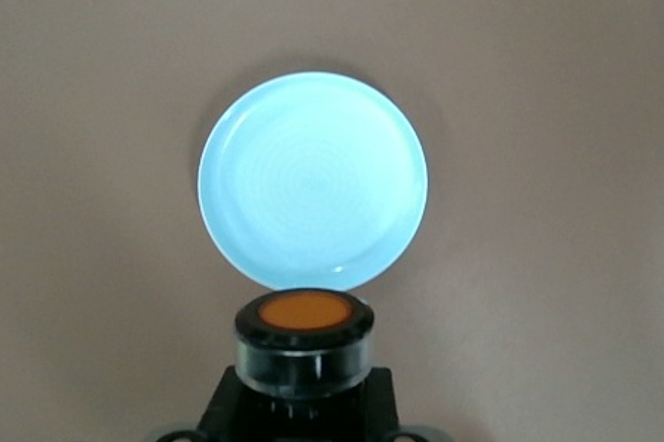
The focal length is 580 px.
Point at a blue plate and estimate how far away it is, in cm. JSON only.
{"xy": [313, 178], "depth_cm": 48.0}
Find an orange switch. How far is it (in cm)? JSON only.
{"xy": [304, 345], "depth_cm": 14.3}
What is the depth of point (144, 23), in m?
0.44
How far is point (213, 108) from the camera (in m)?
0.47
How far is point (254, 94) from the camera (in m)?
0.45
